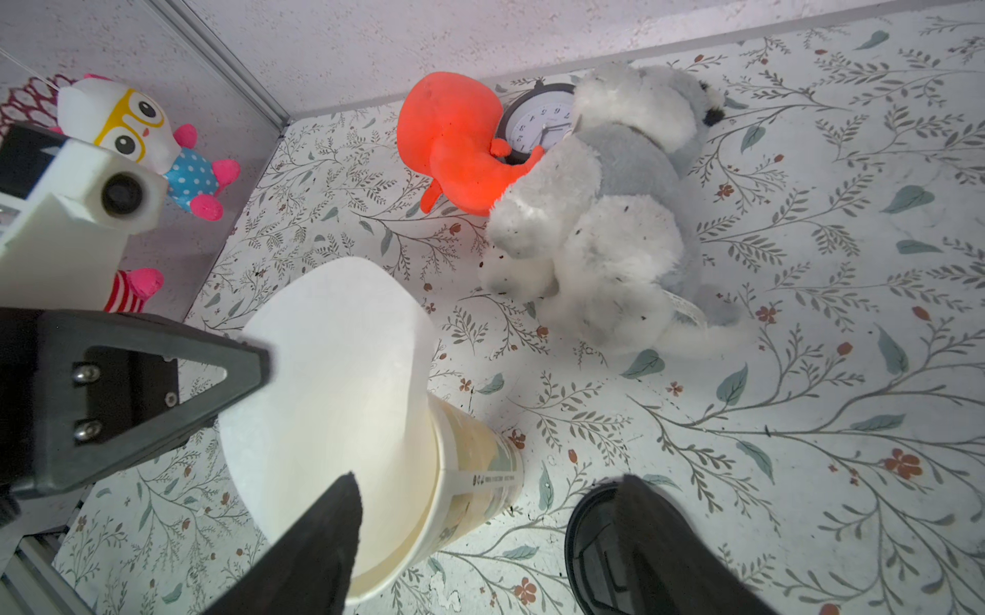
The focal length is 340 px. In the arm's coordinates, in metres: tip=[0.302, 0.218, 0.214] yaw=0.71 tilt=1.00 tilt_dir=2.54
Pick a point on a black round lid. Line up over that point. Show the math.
Black round lid: at (591, 543)
Spot straight below the gripper: (588, 498)
Gap right in the picture ≈ -0.001 m
Gap up in the picture ≈ -0.026 m
Picture right, in the arm's axes = (cos(yaw), sin(yaw)) = (cos(0.71), sin(0.71)) = (0.758, 0.652)
Picture up, in the arm's axes = (-sin(yaw), cos(yaw)) = (-0.652, 0.758)
Move = gap right × picture right + gap up × picture up = -0.001 × (0.758, 0.652) + (-0.026) × (-0.652, 0.758) = (0.016, -0.020) m
Target = tip + move = (0.302, 0.218) + (0.016, -0.020) = (0.318, 0.198) m
Distance to move = √(0.016² + (-0.020)²) = 0.026 m
Already lined up (within 0.02 m)? 0.026 ≥ 0.02, so no
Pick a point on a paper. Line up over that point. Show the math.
Paper: at (330, 372)
Spot straight below the gripper: (588, 498)
Gap right in the picture ≈ -0.079 m
Gap up in the picture ≈ 0.044 m
Picture right, in the arm's axes = (cos(yaw), sin(yaw)) = (cos(0.71), sin(0.71)) = (0.758, 0.652)
Picture up, in the arm's axes = (-sin(yaw), cos(yaw)) = (-0.652, 0.758)
Move = gap right × picture right + gap up × picture up = -0.079 × (0.758, 0.652) + 0.044 × (-0.652, 0.758) = (-0.089, -0.018) m
Target = tip + move = (0.302, 0.218) + (-0.089, -0.018) = (0.213, 0.200) m
Distance to move = √((-0.089)² + (-0.018)²) = 0.091 m
Already lined up (within 0.02 m)? 0.091 ≥ 0.02, so no
